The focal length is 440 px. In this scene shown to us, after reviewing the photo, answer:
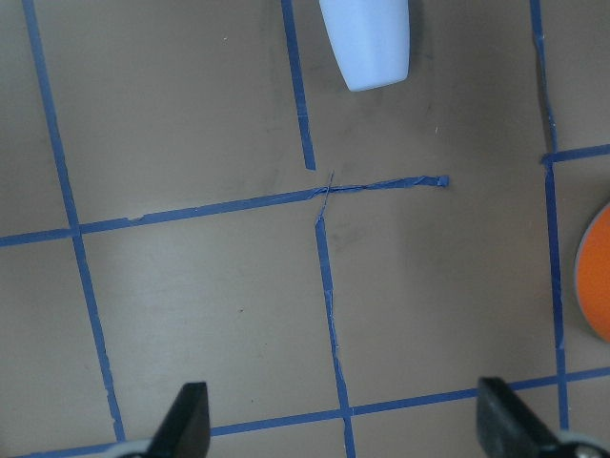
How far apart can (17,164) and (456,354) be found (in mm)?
483

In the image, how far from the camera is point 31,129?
42.9cm

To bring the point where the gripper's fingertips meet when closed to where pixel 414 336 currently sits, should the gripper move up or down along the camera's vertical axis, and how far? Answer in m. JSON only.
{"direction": "down", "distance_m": 0.052}

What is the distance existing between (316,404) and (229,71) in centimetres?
35.0

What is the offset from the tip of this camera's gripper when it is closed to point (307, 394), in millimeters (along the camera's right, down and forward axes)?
(-11, 115, 307)

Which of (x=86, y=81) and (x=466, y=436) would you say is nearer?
(x=86, y=81)

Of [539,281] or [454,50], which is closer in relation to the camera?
[454,50]

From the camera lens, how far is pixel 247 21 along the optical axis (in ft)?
1.378

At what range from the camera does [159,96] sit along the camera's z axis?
0.427m

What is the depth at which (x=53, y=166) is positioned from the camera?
0.434 meters

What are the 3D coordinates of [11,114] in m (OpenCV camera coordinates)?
(-0.286, -0.113, 0.428)

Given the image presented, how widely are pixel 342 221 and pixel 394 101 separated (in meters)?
0.128

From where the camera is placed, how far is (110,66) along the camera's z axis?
423mm

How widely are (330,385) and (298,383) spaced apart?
0.033 metres

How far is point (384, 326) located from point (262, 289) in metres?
0.132

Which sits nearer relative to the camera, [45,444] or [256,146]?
[256,146]

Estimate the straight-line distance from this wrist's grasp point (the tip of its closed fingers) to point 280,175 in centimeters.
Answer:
30.2

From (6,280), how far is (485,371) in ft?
1.656

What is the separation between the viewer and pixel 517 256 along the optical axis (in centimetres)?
45.2

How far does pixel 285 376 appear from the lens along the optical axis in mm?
464

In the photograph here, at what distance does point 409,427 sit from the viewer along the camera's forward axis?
0.473 metres

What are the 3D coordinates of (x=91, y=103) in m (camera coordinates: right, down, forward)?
(-0.207, -0.123, 0.427)

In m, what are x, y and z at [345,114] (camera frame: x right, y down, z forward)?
(0.038, -0.113, 0.433)

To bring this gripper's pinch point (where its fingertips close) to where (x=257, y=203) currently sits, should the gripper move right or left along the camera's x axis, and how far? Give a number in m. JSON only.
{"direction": "left", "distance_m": 0.060}

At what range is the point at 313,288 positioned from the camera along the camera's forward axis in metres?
0.453
